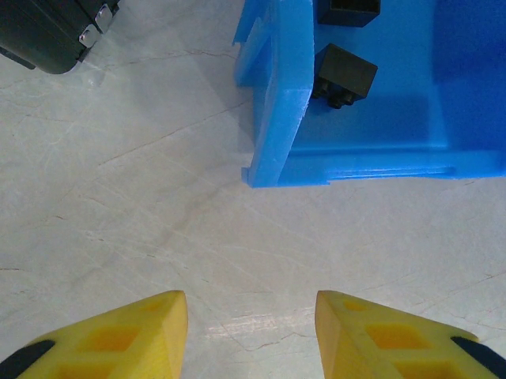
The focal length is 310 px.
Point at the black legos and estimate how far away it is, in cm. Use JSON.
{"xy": [343, 76], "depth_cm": 17.3}
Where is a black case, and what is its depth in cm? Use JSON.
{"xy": [48, 31], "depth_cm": 12.9}
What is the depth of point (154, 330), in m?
0.067
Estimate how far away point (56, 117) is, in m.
0.183
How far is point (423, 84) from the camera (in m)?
0.214
